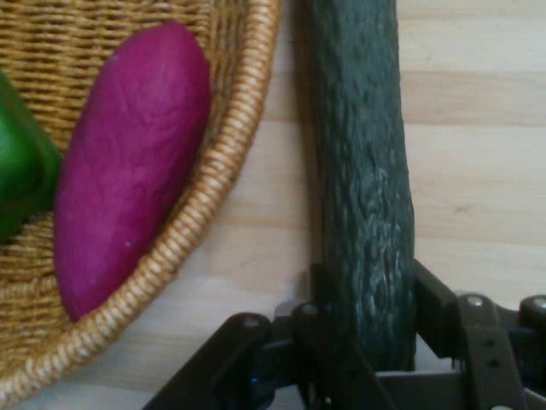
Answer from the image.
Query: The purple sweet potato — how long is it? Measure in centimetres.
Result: 11.3cm
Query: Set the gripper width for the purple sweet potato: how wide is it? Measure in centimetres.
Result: 4.3cm
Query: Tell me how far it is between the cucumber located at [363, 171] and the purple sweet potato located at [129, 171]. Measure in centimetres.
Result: 8.2cm
